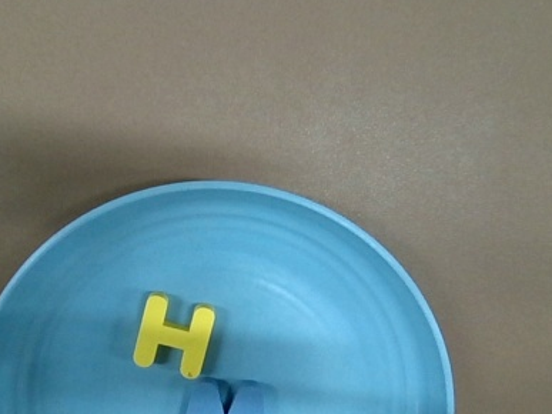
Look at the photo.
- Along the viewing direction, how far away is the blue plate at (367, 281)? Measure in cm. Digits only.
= 22.9
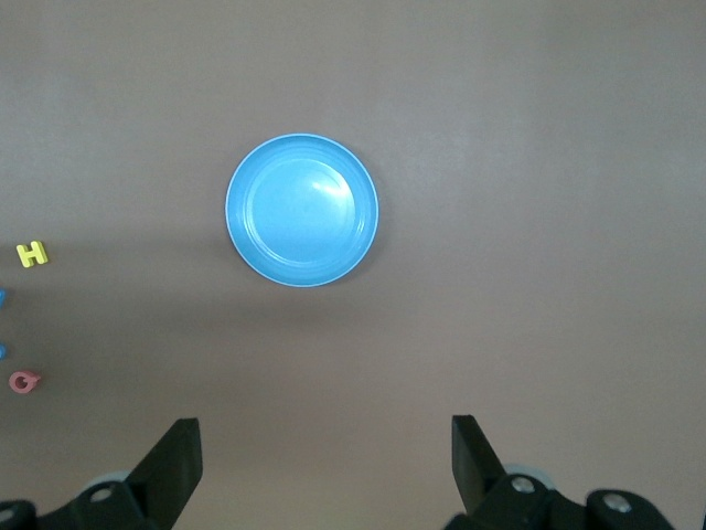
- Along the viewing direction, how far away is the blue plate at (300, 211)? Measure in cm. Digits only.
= 57.0
